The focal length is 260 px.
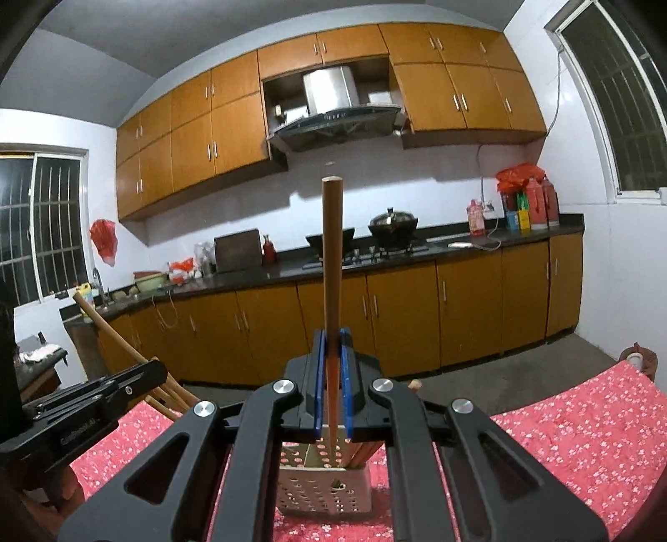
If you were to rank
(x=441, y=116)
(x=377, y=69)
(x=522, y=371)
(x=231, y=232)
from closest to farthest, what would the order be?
(x=522, y=371) < (x=441, y=116) < (x=377, y=69) < (x=231, y=232)

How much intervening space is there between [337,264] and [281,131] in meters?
1.60

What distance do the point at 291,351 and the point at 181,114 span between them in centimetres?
197.4

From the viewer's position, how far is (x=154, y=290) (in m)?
1.78

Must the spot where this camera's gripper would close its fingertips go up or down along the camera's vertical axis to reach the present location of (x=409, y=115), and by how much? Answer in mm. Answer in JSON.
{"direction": "up", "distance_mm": 1008}

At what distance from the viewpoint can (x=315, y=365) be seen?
0.298 ft

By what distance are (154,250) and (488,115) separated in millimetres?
3118

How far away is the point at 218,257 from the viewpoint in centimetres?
199.2

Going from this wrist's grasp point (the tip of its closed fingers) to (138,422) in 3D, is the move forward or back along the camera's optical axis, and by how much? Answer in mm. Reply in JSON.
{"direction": "forward", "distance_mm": 279}

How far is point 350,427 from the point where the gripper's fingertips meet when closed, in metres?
0.06

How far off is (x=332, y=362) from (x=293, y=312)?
136.1 centimetres

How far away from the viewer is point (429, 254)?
4.234 ft

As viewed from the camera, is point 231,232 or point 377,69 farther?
point 231,232

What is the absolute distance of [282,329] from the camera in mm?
1466

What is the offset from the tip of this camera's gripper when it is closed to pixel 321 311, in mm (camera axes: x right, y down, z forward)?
(-67, 190, 1289)

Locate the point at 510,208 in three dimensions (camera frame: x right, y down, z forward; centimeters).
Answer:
(135.4, -47.3, 157.9)

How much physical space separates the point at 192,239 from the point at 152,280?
539 mm

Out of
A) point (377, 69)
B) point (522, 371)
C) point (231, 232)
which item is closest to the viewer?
point (522, 371)

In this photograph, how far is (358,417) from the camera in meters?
0.07

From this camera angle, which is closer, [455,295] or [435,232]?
[455,295]

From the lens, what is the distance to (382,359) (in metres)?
1.43

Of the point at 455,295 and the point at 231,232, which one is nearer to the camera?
the point at 455,295

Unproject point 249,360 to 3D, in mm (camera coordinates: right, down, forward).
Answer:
(-541, 586, 1543)

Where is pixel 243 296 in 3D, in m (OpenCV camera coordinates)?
(-0.533, 0.151, 1.460)

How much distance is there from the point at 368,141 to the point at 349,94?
1.378ft

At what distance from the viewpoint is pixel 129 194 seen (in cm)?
169.5

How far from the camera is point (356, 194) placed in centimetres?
184.0
